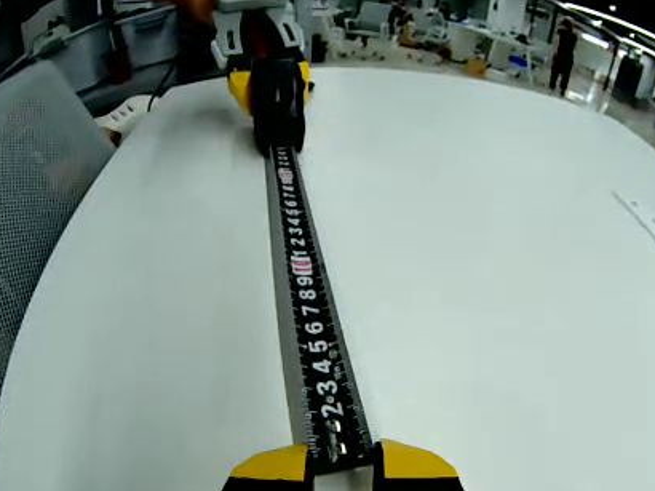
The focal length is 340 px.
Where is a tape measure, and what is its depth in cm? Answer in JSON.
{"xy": [317, 363], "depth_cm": 13.7}
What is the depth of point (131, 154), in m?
0.29
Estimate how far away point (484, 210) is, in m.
0.24
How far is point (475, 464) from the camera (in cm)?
12.2
